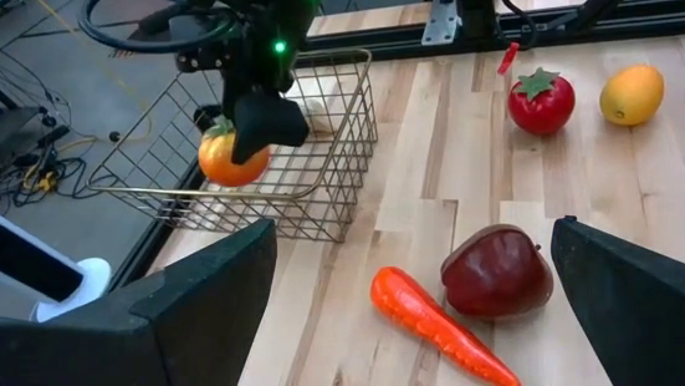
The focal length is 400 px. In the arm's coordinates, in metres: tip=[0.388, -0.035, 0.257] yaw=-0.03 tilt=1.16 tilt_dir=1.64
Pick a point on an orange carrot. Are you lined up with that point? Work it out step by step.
Orange carrot: pixel (403, 300)
Spot straight below the gripper: below the image
Error right in the image ~ -0.041 m
Error up in the image ~ 0.100 m
Image right, in the arm's axes = (cos(yaw), sin(yaw)) = (cos(-0.03), sin(-0.03)) = (1.000, -0.030)
Image up, in the arm's axes = (-sin(yaw), cos(yaw)) = (0.030, 1.000)
Move = error right * image right + error up * image up = -0.041 * (1.000, -0.030) + 0.100 * (0.030, 1.000) = (-0.038, 0.101) m
Target = tip + move = (0.388, -0.035) + (-0.038, 0.101) = (0.350, 0.066) m
Length of the move = sqrt((-0.038)**2 + 0.101**2) = 0.108 m
Lined up (within 0.02 m)? 0.108 >= 0.02, so no
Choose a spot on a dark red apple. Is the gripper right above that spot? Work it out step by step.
Dark red apple: pixel (494, 272)
Spot straight below the gripper: below the image
Error right in the image ~ 0.035 m
Error up in the image ~ 0.098 m
Image right, in the arm's axes = (cos(yaw), sin(yaw)) = (cos(-0.03), sin(-0.03)) = (1.000, -0.030)
Image up, in the arm's axes = (-sin(yaw), cos(yaw)) = (0.030, 1.000)
Move = error right * image right + error up * image up = 0.035 * (1.000, -0.030) + 0.098 * (0.030, 1.000) = (0.038, 0.097) m
Target = tip + move = (0.388, -0.035) + (0.038, 0.097) = (0.426, 0.062) m
Length of the move = sqrt(0.038**2 + 0.097**2) = 0.104 m
Lined up (within 0.02 m)? 0.104 >= 0.02, so no
